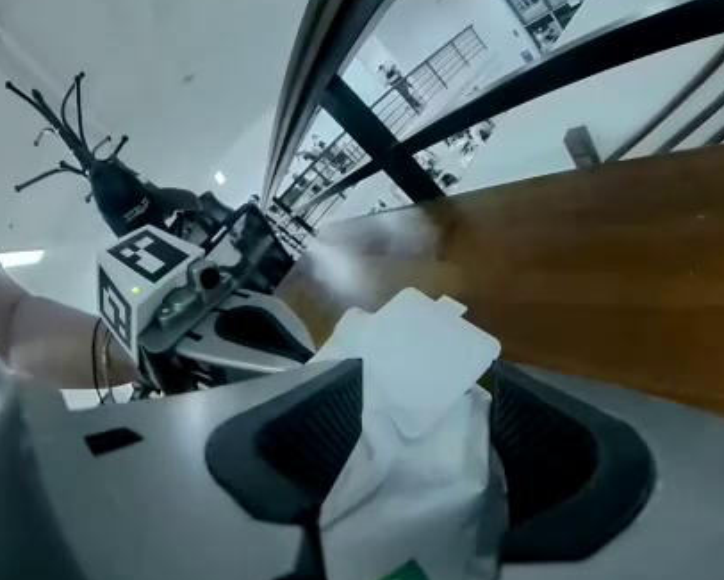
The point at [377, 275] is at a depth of 31.2 centimeters.
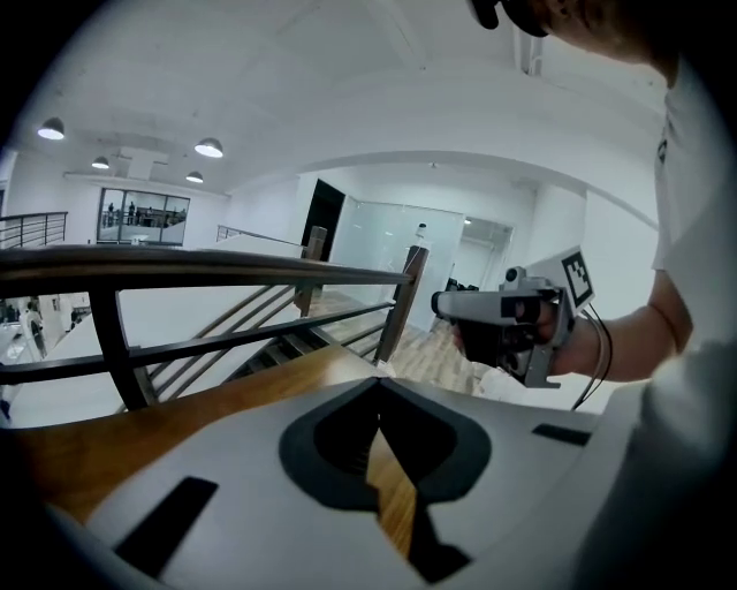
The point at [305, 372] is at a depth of 44.9 centimeters.
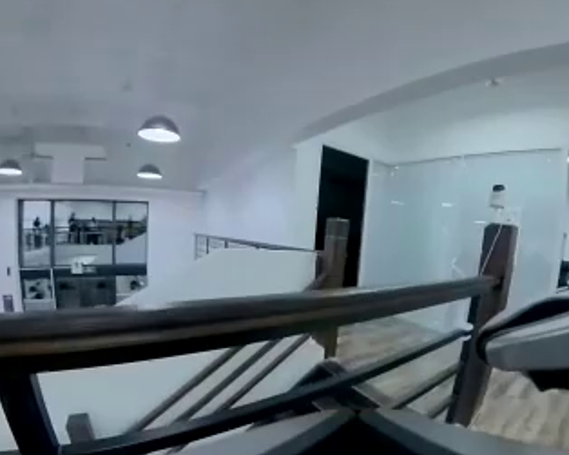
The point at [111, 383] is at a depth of 159.3 centimeters.
